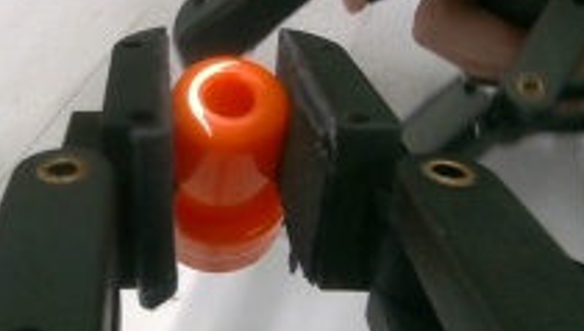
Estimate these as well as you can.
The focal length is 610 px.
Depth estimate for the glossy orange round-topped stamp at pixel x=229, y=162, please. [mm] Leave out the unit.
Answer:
94
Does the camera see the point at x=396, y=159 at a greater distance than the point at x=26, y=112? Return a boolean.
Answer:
False
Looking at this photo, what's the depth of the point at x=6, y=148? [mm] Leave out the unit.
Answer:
200
